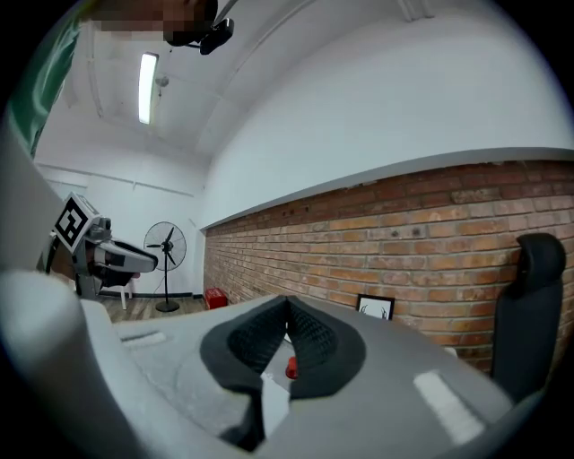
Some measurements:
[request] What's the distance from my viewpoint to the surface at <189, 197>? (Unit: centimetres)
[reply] The surface at <189, 197> sits about 242.6 cm away.
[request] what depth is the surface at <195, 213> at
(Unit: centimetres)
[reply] That's 249.9 cm.
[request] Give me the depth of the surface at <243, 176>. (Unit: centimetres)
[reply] 119.6 cm or so.
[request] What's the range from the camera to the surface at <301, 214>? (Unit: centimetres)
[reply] Close to 82.4 cm.
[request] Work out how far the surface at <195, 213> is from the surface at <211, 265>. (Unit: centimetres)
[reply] Roughly 122.8 cm in a straight line.
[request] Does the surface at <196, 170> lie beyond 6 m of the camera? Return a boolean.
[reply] false
